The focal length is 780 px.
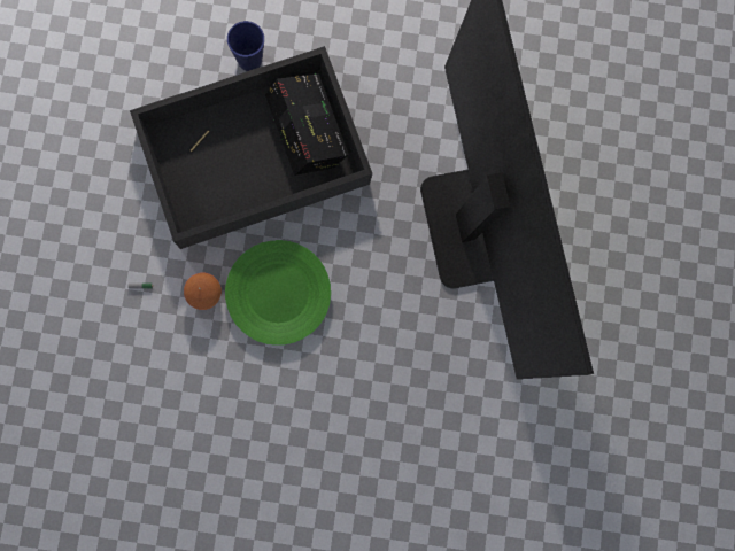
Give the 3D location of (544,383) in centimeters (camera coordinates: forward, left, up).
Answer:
(145.9, -32.8, -20.1)

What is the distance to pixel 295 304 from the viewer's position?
1.445 m

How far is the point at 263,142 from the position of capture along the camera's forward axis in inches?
58.59

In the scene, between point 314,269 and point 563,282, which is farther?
point 314,269

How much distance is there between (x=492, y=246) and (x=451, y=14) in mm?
504

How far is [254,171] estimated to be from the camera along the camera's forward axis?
147.9 cm

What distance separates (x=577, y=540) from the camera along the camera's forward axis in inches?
55.96

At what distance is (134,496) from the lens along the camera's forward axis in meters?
1.379

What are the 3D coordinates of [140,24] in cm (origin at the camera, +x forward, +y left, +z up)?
(151.0, 44.5, 49.3)

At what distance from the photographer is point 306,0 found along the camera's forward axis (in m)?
1.540

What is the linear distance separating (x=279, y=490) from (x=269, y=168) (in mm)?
600

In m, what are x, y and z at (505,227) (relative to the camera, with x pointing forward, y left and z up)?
(1.266, -0.222, 0.077)

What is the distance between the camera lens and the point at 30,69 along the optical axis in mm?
1482

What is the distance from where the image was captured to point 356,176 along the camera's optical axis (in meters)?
1.416

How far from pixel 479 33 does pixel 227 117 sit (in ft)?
1.738

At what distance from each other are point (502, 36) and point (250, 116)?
1.876 feet

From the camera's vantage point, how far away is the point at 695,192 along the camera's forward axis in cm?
153.4

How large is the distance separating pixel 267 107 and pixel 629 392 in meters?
0.869

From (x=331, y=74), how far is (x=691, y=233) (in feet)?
2.462

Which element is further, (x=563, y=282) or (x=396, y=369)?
(x=396, y=369)
